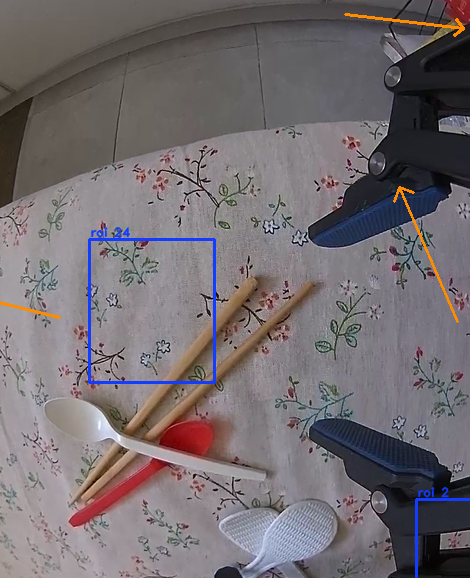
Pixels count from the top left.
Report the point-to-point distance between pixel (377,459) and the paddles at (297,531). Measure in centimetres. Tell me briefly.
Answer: Just about 15.4 cm.
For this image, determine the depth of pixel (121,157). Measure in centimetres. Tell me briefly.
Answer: Maybe 56.6 cm.
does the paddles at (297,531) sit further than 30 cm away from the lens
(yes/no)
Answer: No
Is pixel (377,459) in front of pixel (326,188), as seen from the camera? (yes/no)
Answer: Yes
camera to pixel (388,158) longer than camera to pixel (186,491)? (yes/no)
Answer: No
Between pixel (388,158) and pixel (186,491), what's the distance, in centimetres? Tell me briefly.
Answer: Around 22.1 cm.
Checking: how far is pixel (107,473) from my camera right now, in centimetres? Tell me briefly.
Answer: 19.1 cm or so.
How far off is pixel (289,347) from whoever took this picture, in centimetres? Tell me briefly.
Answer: Roughly 17.8 cm from the viewpoint.
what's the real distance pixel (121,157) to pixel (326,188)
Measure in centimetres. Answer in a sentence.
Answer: I get 51.8 cm.
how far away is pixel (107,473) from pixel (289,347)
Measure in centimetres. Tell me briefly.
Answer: Around 16.1 cm.
